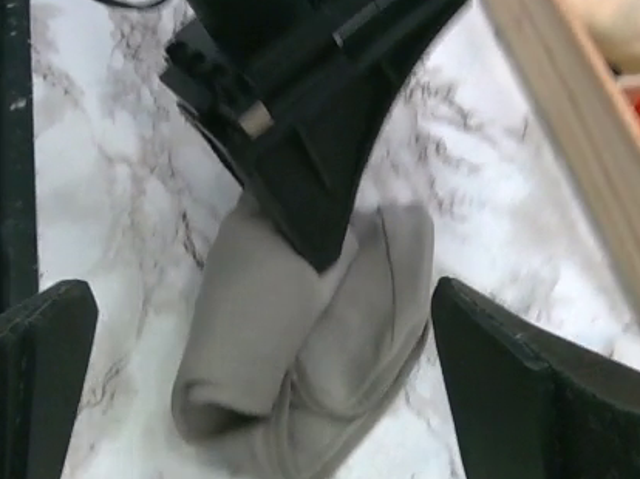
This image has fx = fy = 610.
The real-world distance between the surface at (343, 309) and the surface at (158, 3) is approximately 20.6 centimetres.
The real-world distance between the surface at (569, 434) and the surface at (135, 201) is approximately 23.7 centimetres.
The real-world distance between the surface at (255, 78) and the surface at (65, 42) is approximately 19.1 centimetres.
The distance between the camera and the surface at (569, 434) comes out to 8.0 centimetres.
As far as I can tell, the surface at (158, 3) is 33.5 centimetres from the camera.
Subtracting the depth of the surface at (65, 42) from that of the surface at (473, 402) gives -19.5 centimetres.
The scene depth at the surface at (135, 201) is 28.0 centimetres.
